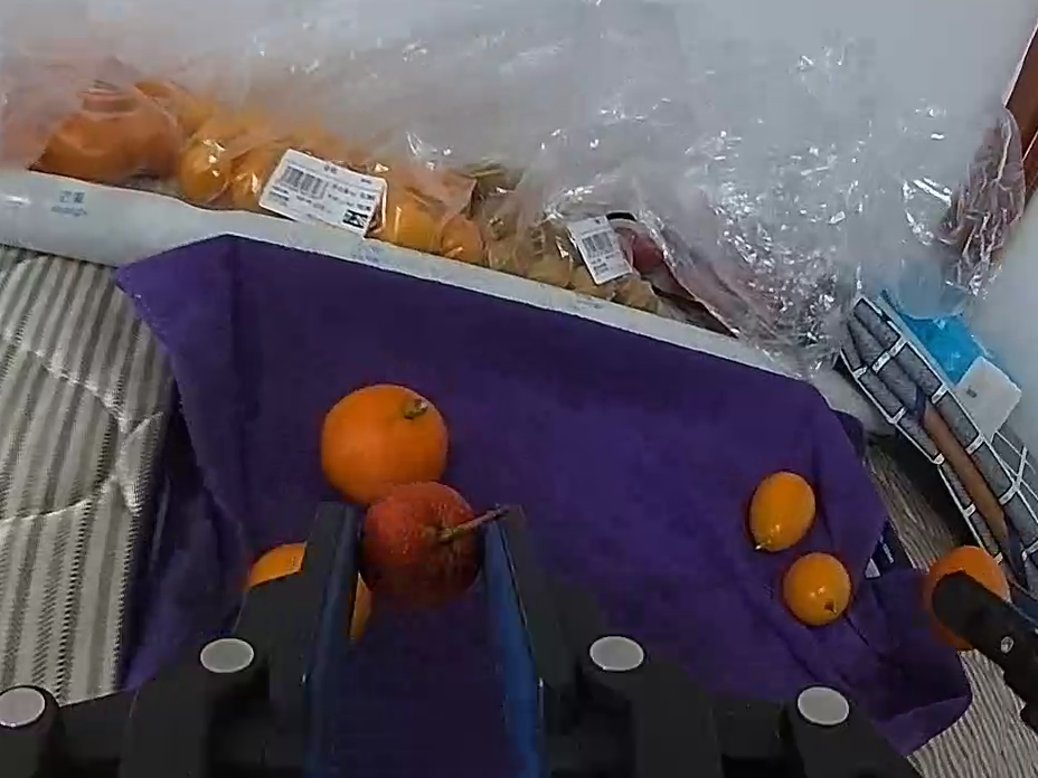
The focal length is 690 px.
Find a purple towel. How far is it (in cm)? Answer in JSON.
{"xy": [630, 448], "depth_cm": 29.5}
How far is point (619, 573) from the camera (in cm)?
24.0
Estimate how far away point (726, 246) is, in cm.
38.0
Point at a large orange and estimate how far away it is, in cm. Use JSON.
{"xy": [381, 433], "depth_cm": 21.4}
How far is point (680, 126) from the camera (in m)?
0.385
